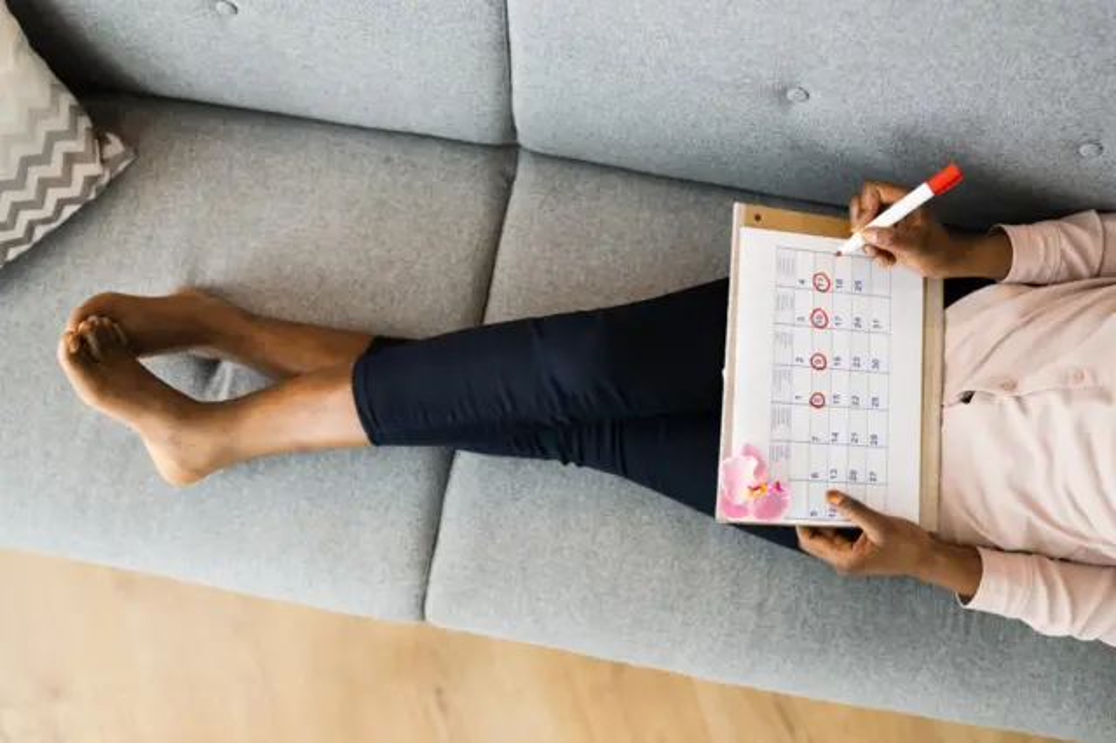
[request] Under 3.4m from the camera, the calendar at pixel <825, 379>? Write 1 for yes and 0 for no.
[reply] 1
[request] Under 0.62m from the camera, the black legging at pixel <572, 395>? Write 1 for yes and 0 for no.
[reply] 0
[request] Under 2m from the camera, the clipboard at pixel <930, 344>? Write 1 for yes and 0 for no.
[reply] 1
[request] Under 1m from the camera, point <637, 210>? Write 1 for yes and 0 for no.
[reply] 0
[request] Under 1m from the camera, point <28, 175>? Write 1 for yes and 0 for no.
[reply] 0
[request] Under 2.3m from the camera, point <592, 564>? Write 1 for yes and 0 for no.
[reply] 1
